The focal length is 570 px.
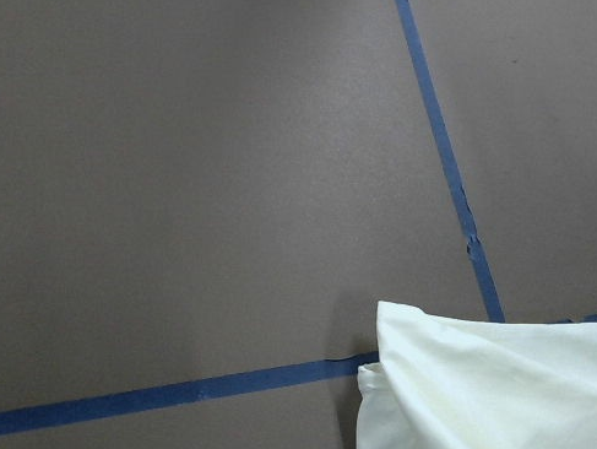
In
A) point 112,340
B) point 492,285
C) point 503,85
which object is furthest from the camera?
point 503,85

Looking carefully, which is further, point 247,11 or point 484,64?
point 484,64

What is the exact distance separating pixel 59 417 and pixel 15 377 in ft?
0.090

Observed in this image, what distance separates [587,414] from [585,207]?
0.133 meters

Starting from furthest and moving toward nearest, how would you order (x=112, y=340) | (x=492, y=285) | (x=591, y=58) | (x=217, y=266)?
(x=591, y=58) > (x=492, y=285) > (x=217, y=266) > (x=112, y=340)

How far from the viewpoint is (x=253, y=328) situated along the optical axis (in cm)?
28.9

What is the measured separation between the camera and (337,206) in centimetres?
32.2

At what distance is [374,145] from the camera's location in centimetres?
34.7

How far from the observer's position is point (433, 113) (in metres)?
0.366

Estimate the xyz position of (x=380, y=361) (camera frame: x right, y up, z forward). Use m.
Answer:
(0.042, -0.069, 0.287)

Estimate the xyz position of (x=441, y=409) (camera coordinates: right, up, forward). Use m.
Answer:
(0.072, -0.092, 0.282)

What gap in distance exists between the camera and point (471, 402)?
0.288m

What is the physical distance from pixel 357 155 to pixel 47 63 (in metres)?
0.183

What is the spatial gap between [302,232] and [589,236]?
186 millimetres

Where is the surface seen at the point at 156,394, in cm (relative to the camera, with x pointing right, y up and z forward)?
(-6.7, -8.0, 27.2)

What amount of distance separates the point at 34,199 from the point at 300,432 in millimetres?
177

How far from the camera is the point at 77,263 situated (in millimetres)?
287

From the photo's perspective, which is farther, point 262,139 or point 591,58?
point 591,58

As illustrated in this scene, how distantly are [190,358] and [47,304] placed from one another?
0.239 ft

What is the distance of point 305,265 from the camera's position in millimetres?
306

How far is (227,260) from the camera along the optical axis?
0.300 metres

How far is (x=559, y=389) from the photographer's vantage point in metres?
0.299

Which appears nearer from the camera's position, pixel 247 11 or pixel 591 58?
pixel 247 11
